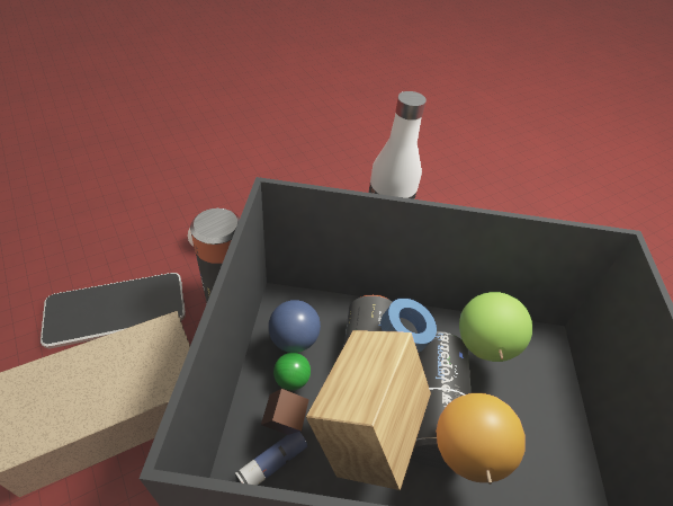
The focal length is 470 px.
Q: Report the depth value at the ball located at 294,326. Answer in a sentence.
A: The ball located at 294,326 has a depth from the camera of 483 millimetres.
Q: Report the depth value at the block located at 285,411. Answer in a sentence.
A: The block located at 285,411 has a depth from the camera of 438 millimetres.
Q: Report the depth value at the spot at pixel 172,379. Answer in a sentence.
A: The spot at pixel 172,379 has a depth from the camera of 449 millimetres.
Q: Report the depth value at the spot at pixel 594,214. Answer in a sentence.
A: The spot at pixel 594,214 has a depth from the camera of 755 millimetres.
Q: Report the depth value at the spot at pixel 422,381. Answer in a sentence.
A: The spot at pixel 422,381 has a depth from the camera of 413 millimetres.
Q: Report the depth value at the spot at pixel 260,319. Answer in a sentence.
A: The spot at pixel 260,319 has a depth from the camera of 570 millimetres.
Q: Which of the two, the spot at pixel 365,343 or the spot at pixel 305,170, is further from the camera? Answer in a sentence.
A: Between the spot at pixel 365,343 and the spot at pixel 305,170, the one lying at greater depth is the spot at pixel 305,170.
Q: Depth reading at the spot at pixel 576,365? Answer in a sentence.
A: The photo places the spot at pixel 576,365 at a depth of 552 millimetres.
